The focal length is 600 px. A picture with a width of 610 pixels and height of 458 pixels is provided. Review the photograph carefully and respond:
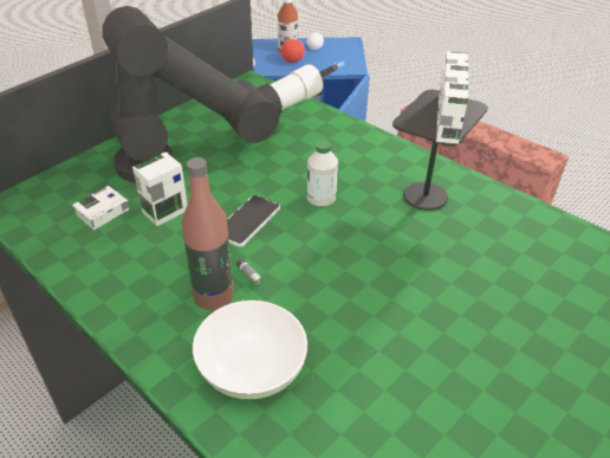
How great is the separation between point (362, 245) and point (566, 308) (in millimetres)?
376

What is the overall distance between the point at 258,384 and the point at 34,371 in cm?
141.0

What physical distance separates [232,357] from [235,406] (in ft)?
0.295

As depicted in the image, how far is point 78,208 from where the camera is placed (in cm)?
125.0

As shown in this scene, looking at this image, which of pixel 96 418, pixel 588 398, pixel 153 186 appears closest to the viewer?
pixel 588 398

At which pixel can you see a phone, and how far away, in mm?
(250, 219), 1263 mm

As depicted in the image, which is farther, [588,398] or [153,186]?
[153,186]

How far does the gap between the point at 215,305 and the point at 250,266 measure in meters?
0.111

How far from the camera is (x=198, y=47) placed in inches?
62.51

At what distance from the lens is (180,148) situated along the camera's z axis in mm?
1474

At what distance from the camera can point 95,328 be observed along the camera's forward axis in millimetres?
1047

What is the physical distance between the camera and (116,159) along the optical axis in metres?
1.378

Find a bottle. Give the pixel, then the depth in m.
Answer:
(206, 242), 0.973 m

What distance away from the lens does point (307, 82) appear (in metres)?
1.454

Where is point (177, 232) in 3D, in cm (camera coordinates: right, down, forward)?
(-26.7, 0.7, 124.1)

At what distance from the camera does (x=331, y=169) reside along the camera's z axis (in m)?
1.255

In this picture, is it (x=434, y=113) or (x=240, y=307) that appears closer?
(x=240, y=307)

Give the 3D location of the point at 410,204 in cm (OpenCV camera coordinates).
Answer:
(22.3, -5.3, 131.2)

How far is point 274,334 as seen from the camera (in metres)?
1.024

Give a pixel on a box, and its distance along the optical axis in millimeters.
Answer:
(101, 207), 1254 millimeters
